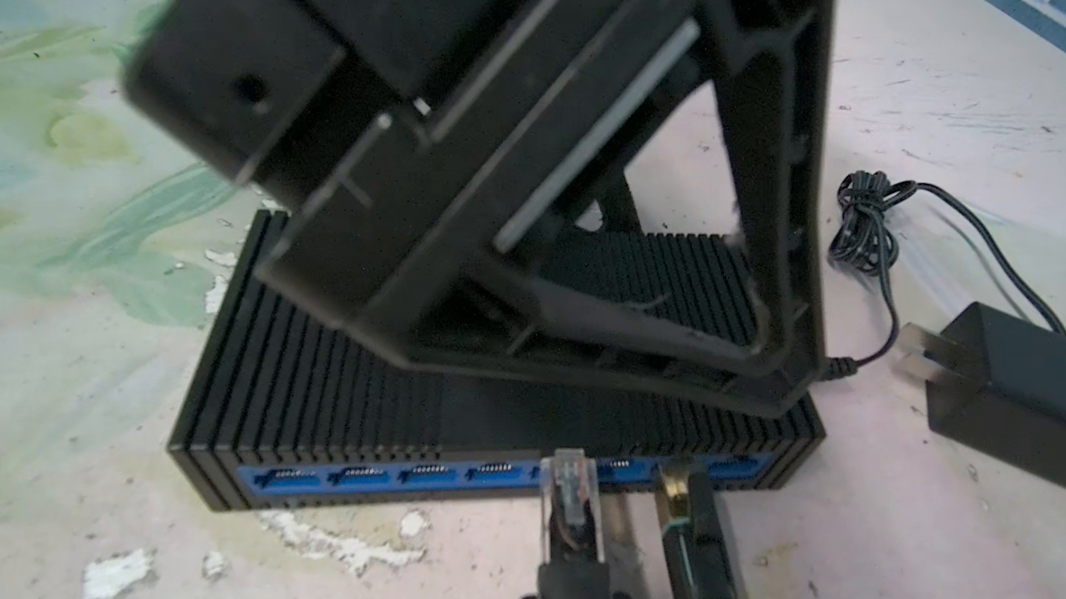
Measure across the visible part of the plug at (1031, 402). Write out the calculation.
Actual size ≈ 4.0 cm
Edges: (1007, 462), (1061, 334)
Size in the image = √((1061 − 1007)² + (462 − 334)²) = 139 px
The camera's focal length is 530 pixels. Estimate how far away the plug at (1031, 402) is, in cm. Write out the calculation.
Distance = focal length × actual size / size in the image = 530 × 4.0 / 139 = 15.3 cm
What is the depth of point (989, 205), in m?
0.254
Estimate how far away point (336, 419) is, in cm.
10.9
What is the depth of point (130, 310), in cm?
14.7
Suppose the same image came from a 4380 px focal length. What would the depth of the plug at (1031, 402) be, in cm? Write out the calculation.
Distance = focal length × actual size / size in the image = 4380 × 4.0 / 139 = 126.0 cm
